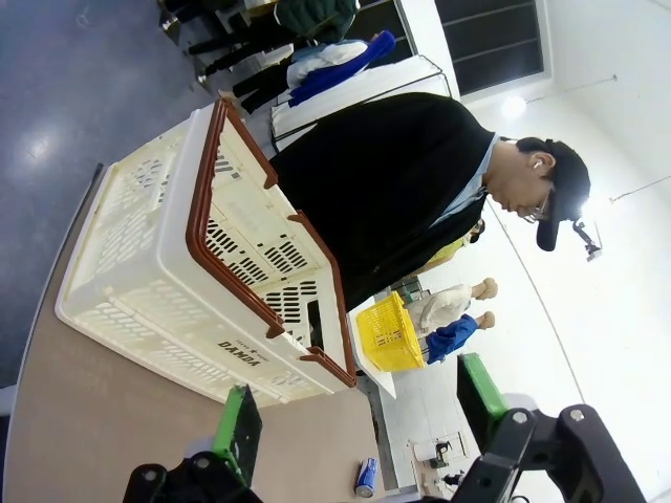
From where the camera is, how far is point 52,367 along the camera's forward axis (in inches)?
11.26

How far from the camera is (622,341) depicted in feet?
9.143

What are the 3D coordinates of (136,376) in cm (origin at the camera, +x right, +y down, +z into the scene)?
(-24.9, 12.7, 40.0)

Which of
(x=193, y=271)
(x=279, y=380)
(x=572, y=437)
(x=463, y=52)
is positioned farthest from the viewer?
(x=463, y=52)

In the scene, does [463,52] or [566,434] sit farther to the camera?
[463,52]

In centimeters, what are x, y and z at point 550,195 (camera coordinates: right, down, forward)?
(49.7, -18.3, 80.0)

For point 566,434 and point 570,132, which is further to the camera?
point 570,132

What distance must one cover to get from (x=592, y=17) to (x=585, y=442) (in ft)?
15.257

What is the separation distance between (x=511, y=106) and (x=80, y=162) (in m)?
4.862

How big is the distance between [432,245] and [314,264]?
0.351 m

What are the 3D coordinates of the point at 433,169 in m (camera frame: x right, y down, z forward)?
(0.197, -0.224, 0.789)

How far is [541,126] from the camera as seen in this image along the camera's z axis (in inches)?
158.31

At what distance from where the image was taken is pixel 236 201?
55.2 cm

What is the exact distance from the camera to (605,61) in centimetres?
296.7

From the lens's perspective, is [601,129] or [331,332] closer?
[331,332]

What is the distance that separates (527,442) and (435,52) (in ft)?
15.973

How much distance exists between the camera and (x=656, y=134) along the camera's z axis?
272.3cm

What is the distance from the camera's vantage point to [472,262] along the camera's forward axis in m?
3.660

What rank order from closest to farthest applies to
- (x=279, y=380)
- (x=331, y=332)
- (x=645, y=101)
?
(x=279, y=380)
(x=331, y=332)
(x=645, y=101)

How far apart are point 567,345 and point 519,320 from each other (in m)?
0.530

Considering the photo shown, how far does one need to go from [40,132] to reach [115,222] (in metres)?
0.972

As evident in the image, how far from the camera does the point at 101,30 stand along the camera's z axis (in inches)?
47.92

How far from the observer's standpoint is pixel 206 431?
1.601ft
